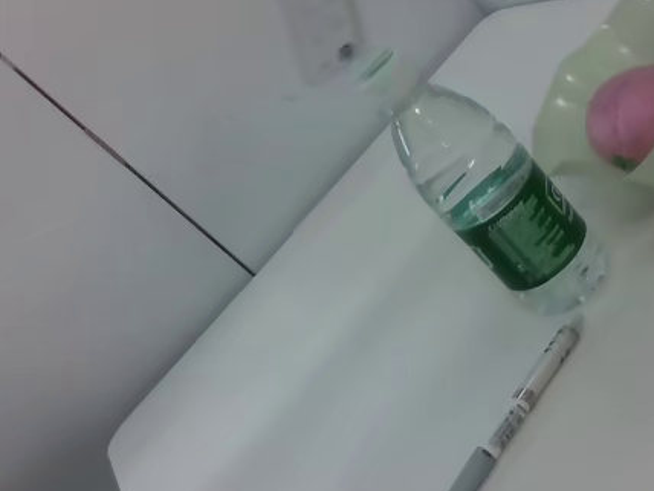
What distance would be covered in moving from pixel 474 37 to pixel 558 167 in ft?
1.542

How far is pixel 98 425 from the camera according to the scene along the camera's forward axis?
0.938 meters

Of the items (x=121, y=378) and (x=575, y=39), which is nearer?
(x=575, y=39)

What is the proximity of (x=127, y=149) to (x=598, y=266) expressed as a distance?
0.532 metres

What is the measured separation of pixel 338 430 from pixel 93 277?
1.261ft

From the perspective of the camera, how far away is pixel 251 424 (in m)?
0.724

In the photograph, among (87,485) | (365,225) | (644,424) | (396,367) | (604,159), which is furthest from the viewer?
(87,485)

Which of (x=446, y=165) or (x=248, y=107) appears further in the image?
(x=248, y=107)

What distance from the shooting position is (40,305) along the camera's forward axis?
2.953ft

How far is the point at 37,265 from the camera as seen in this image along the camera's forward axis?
0.894 meters

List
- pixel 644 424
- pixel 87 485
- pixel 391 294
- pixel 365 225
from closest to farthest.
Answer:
1. pixel 644 424
2. pixel 391 294
3. pixel 365 225
4. pixel 87 485

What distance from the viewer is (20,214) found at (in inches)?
34.75

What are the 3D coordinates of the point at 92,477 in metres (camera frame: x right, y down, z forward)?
(-0.233, 0.232, 0.945)

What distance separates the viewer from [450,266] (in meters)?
0.669

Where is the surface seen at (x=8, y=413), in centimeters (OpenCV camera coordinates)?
(-30.0, 16.0, 90.6)

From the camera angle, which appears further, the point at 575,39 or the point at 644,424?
the point at 575,39

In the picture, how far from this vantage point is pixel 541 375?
0.494 metres

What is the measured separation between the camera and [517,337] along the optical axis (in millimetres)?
547

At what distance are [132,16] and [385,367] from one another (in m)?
0.452

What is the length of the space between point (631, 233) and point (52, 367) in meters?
0.593

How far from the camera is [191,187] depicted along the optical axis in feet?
3.077

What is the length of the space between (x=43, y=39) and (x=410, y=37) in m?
0.367

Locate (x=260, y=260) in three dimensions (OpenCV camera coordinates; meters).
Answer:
(-0.069, 0.016, 0.971)
